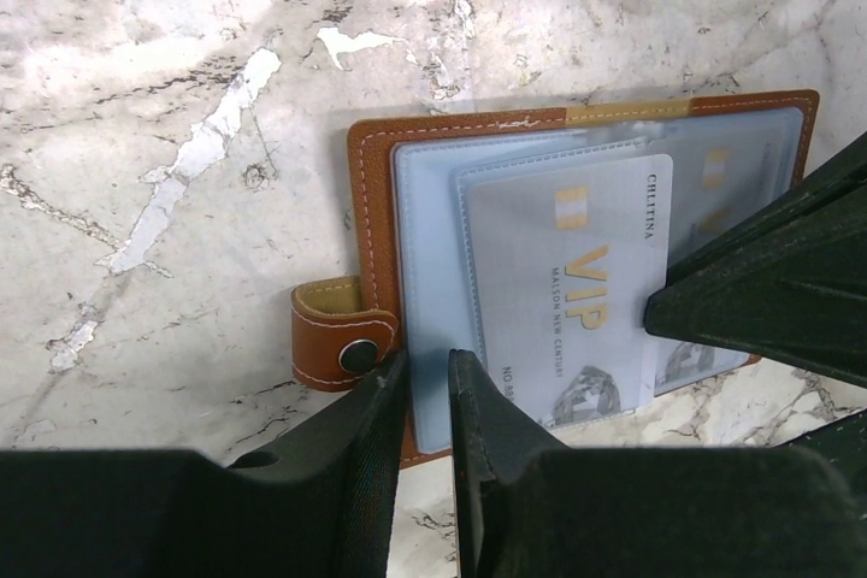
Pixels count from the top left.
How wide is the pale VIP card at (566, 225) from the gripper's point of view? Answer: approx. 5.5cm
How distant is the brown card holder at (347, 307) from the pale VIP card at (566, 225)? Answer: approx. 6.3cm
